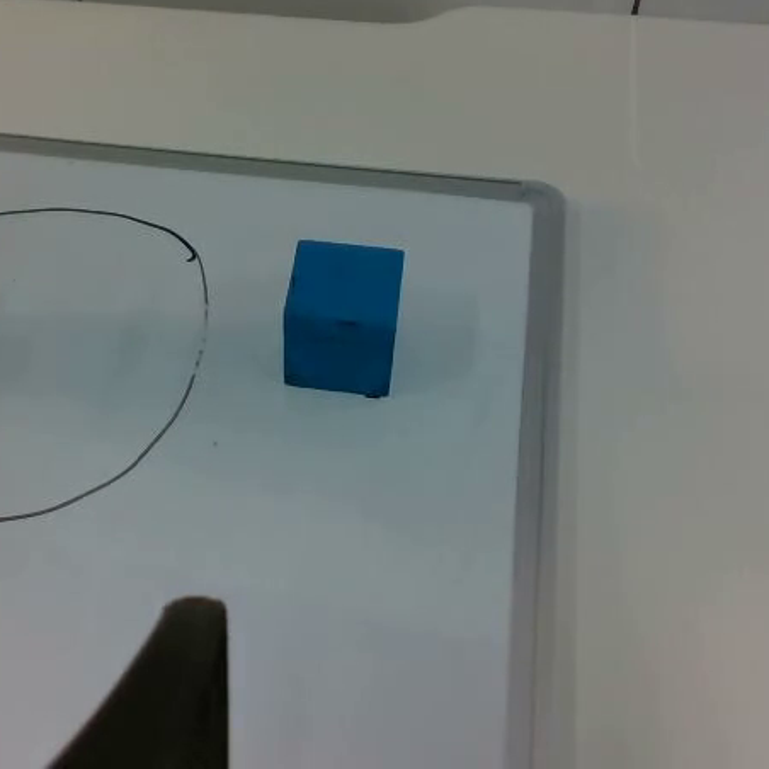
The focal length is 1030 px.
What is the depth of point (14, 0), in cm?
73.3
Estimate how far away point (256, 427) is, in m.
0.47
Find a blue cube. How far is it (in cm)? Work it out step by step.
Pixel: (339, 318)
Edge pixels: (333, 389), (348, 245)
Apparent size = √((348 - 333)² + (389 - 245)²) = 145 px
Actual size ≈ 6.5 cm
Distance from the camera = focal length · actual size / apparent size = 1030 · 6.5 / 145 = 46.2 cm
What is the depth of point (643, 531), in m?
0.42
